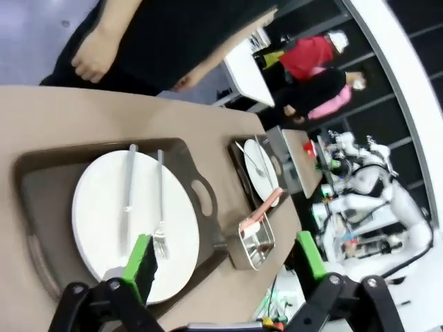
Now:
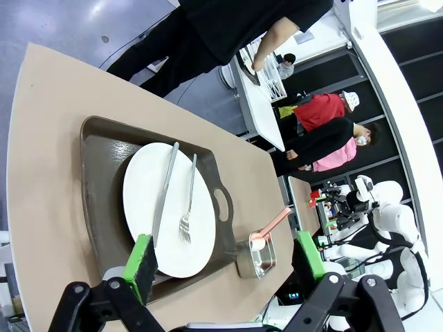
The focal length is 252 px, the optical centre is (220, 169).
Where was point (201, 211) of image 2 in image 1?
[177, 215]
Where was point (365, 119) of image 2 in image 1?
[355, 58]
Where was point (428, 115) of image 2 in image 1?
[419, 51]
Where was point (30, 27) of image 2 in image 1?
out of view
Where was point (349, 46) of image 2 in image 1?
out of view
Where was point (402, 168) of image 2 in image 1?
[399, 106]
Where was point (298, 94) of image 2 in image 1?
[282, 39]
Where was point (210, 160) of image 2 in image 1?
[181, 149]
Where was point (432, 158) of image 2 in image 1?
[428, 94]
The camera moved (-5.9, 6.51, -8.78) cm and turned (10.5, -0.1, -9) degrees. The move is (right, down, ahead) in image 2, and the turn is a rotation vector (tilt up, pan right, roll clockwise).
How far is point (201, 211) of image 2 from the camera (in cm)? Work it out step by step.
Match in image 1: (177, 215)
Lens distortion: small
Without the rotation = (177, 215) rotated by (-10.5, 0.1, 9) degrees = (165, 257)
Disparity in y = 257 − 211 = 46 px
Pixels from centre = 257 − 169 = 88 px
Depth = (focal length × move down − pixels from centre × move ahead) ÷ disparity = (252 × 6.51 − 88 × (-8.78)) ÷ 46 = (1640.52 − (-772.64)) ÷ 46 = 2413.16 ÷ 46 = 52.5 cm
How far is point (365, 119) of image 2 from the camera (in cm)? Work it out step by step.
Match in image 1: (355, 58)
Lens distortion: too large to triangulate
Depth by eye ≈ 348.3 cm
